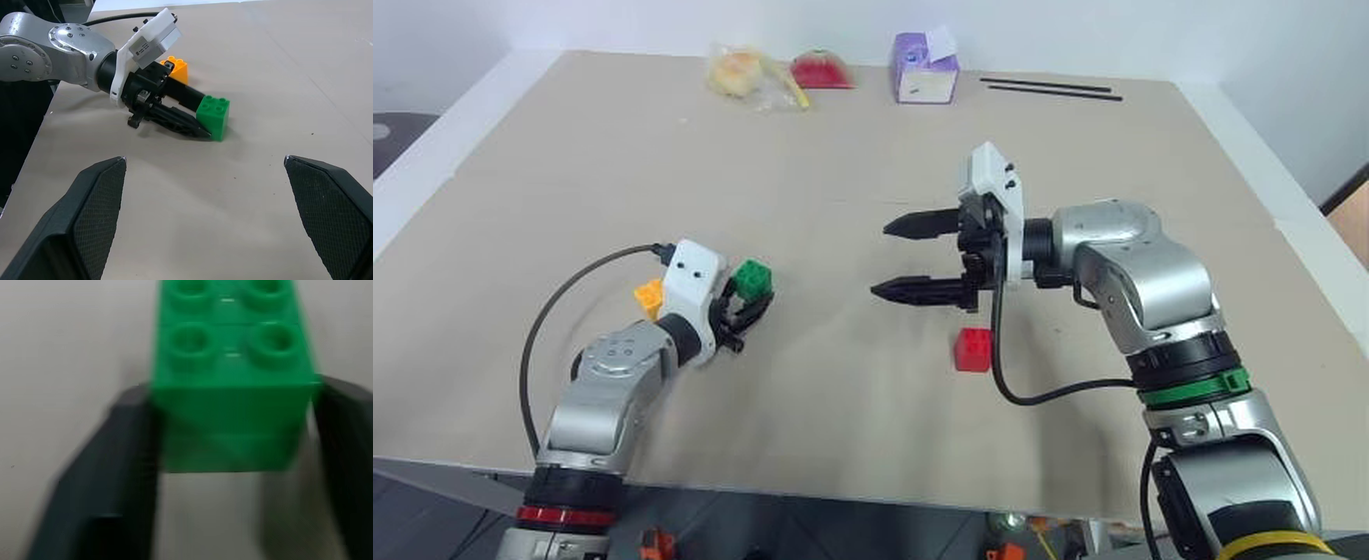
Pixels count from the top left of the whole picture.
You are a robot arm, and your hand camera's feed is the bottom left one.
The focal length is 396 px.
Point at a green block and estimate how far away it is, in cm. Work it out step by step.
Position in the image: (232, 365)
Opposite edges: (152, 371), (315, 371)
Size in pixels = 315 - 152 = 163 px
True size ≈ 3.3 cm
Distance = focal length * true size / size in pixels = 396 * 3.3 / 163 = 8.0 cm
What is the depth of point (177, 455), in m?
0.097
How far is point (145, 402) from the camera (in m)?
0.082
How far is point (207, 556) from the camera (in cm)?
8.6
